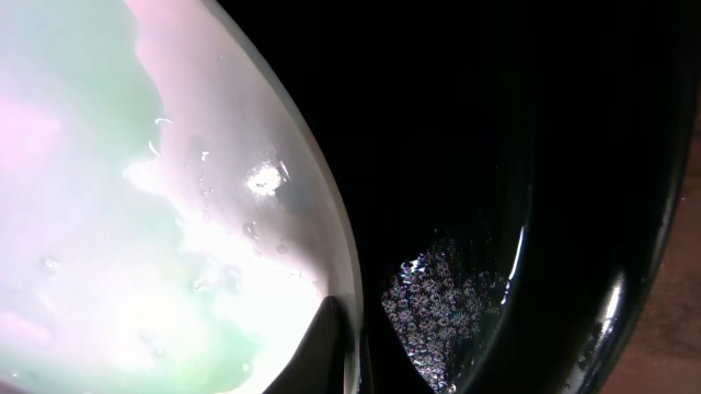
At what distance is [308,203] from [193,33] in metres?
0.05

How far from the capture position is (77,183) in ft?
0.31

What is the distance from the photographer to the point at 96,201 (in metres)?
0.10

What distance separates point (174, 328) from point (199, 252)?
0.098 feet

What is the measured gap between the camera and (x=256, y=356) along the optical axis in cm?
11.1

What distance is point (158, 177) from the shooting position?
0.09 m

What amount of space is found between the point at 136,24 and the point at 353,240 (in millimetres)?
71

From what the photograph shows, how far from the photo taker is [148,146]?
3.55 inches

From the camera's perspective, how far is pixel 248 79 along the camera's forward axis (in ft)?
0.27

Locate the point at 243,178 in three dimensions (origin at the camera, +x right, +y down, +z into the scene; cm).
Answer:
(-2.6, -0.4, 9.0)

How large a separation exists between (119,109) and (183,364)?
0.08m

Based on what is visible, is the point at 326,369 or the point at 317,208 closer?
the point at 326,369

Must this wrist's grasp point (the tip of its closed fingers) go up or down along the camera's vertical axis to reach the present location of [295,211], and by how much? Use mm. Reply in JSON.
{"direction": "up", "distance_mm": 31}

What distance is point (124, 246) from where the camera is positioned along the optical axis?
10.1cm

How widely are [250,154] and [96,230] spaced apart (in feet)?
0.17

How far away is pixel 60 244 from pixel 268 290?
2.44 inches

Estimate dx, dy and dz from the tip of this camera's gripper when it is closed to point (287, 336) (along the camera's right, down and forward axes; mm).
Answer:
(-18, 8, 13)

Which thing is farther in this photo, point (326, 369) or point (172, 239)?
point (172, 239)

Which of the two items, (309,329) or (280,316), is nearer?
(309,329)

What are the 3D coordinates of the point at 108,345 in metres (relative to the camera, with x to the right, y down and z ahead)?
(-0.078, 0.049, 0.115)

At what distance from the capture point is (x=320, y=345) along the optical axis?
6.8 centimetres

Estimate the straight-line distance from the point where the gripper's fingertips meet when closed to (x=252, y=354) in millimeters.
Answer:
37

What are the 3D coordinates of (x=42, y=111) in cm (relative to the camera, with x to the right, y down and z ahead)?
(-7.7, -2.1, 8.9)

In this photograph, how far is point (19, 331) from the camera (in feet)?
0.38

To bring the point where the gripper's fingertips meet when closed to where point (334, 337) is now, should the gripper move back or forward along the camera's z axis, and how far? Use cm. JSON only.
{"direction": "back", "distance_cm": 2.2}
